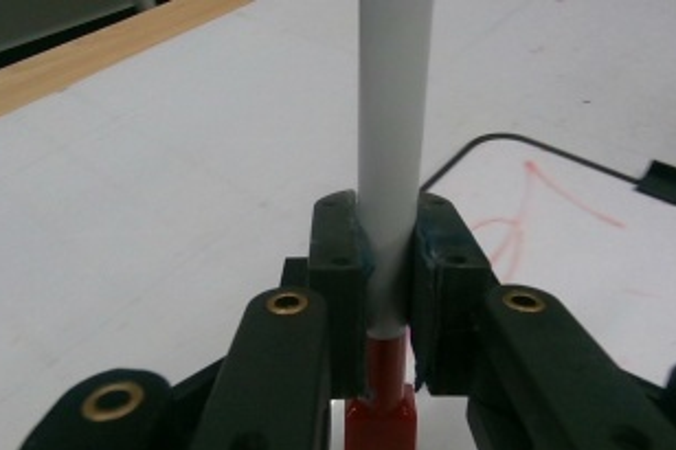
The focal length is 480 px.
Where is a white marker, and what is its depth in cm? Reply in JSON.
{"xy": [382, 93], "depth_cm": 7.9}
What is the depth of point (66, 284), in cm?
16.5
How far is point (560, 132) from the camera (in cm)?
21.7
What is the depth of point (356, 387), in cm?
8.0
